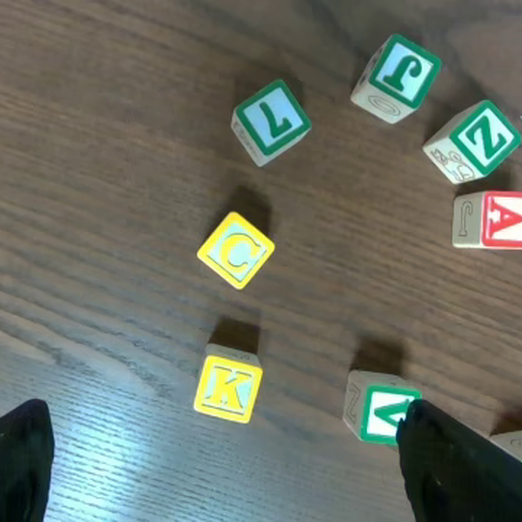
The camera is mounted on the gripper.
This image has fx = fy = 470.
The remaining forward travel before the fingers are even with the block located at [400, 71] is 19 centimeters.
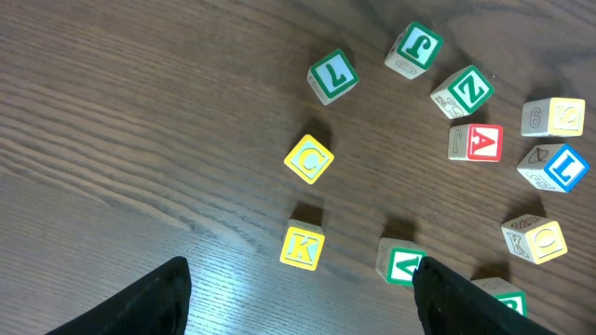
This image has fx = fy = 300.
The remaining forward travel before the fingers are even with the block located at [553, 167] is 15 centimeters.
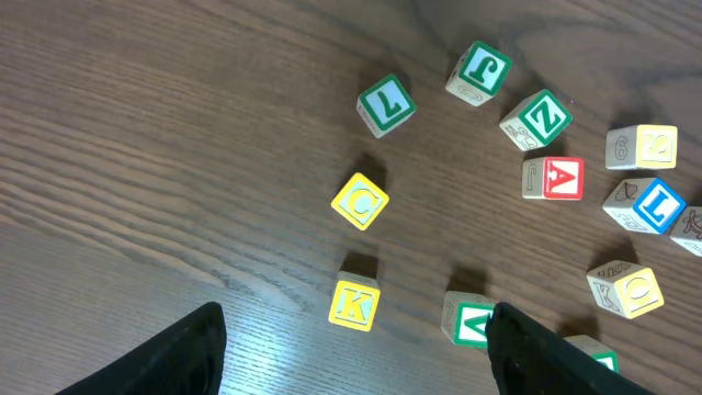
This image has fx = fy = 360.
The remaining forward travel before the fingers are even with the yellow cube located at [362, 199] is 15 centimeters.
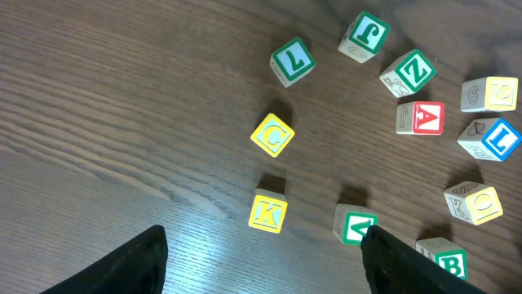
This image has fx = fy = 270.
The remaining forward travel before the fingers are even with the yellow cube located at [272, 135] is 15 centimeters.
